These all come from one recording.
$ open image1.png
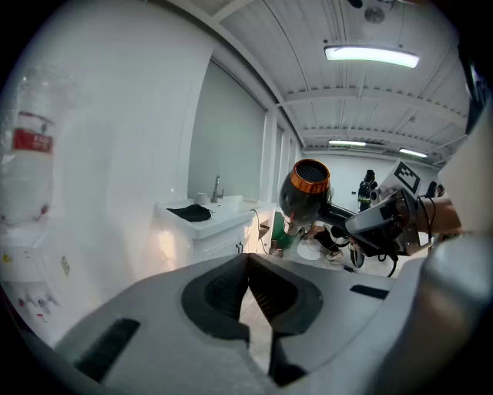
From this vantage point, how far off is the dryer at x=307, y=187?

0.16 meters

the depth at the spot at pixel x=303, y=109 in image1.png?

2.25 meters

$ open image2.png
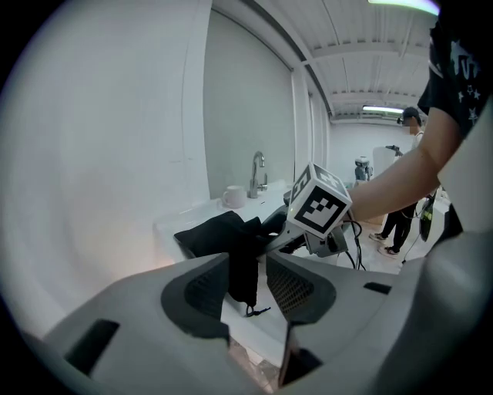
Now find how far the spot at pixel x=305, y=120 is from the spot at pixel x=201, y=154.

1.69 meters

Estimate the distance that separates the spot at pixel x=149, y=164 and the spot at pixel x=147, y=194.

0.10 meters

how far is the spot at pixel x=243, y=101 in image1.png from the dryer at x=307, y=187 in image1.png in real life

1.97 meters

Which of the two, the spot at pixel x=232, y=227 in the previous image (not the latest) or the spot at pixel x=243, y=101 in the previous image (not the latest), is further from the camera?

The spot at pixel x=243, y=101 in the previous image (not the latest)

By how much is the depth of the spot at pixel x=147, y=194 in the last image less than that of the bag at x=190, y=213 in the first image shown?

0.28 meters

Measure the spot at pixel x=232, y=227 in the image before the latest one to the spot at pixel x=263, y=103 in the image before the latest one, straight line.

2.42 meters

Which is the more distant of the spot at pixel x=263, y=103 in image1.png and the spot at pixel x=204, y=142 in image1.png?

The spot at pixel x=263, y=103 in image1.png

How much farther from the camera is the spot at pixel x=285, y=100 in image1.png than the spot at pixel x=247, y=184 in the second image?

1.03 meters

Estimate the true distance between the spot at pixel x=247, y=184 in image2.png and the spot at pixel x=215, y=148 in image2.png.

0.36 meters

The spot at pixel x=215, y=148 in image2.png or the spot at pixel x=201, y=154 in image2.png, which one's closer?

The spot at pixel x=201, y=154 in image2.png

